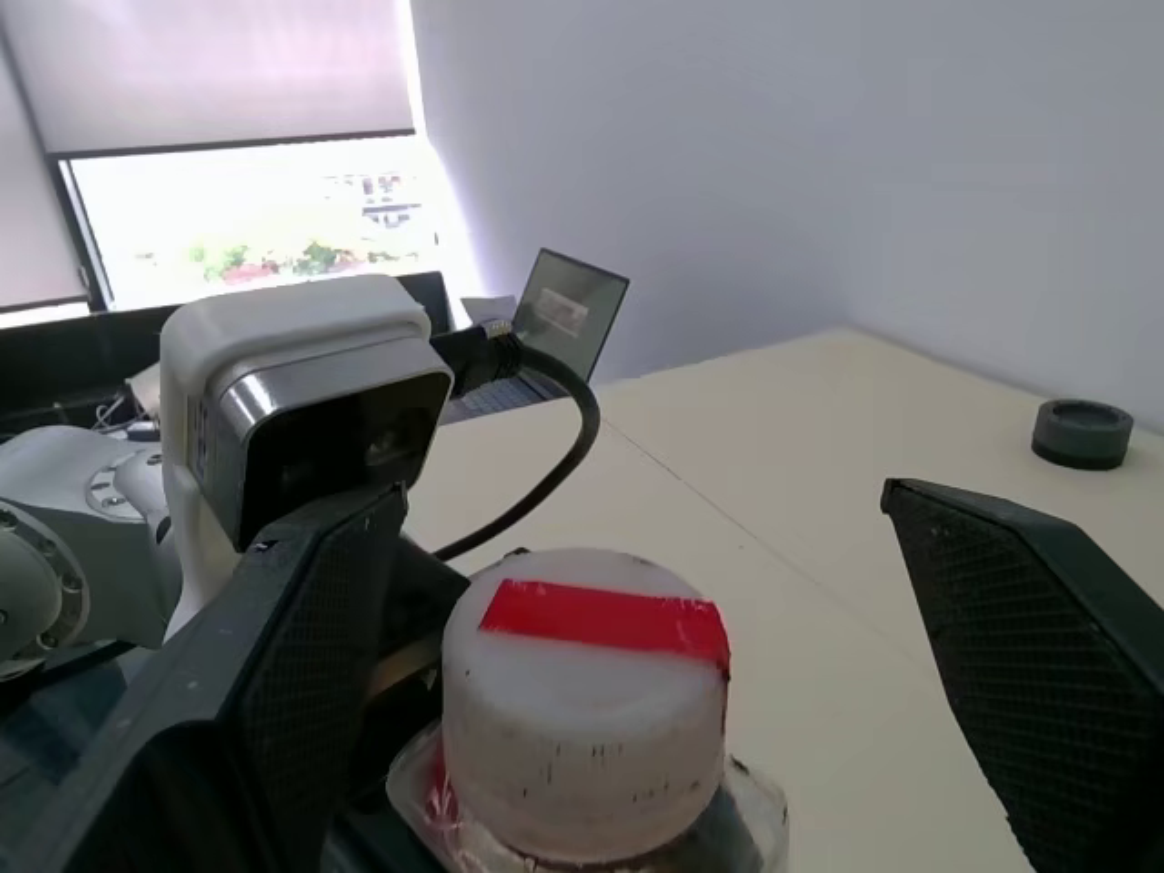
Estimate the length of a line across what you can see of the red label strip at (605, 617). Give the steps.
Real span ≈ 3.3 cm
Edges: (495, 596), (725, 641)
Span in pixels = sqrt((725 - 495)^2 + (641 - 596)^2) = 234 px
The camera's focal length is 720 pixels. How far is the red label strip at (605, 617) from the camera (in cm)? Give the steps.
Depth = focal length * real span / span in pixels = 720 * 3.3 / 234 = 10.2 cm
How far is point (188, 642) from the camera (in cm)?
6.3
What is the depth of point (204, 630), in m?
0.064
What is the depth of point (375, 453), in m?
0.134
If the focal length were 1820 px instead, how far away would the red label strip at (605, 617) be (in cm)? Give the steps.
Depth = focal length * real span / span in pixels = 1820 * 3.3 / 234 = 25.7 cm
